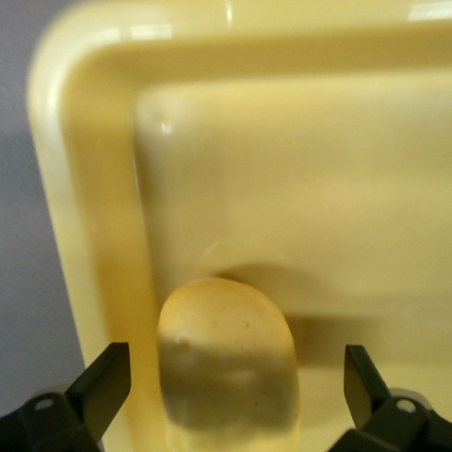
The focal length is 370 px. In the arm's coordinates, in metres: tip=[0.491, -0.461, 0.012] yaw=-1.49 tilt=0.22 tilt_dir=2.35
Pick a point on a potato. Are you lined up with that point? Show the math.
Potato: at (229, 363)
Spot straight below the gripper: (238, 368)
Offset right in the image ≈ 0.001 m
Offset up in the image ≈ 0.014 m
Image right, in the arm's axes = (cos(yaw), sin(yaw)) = (cos(-1.49), sin(-1.49)) = (0.081, -0.997)
Image up, in the arm's axes = (-sin(yaw), cos(yaw)) = (0.997, 0.081)
Move = offset right * image right + offset up * image up = 0.001 * (0.081, -0.997) + 0.014 * (0.997, 0.081) = (0.014, 0.000) m
Target = tip + move = (0.491, -0.461) + (0.014, 0.000) = (0.505, -0.461) m
Length of the move = sqrt(0.014^2 + 0.000^2) = 0.014 m
Lined up (within 0.02 m)? 0.014 < 0.02, so yes
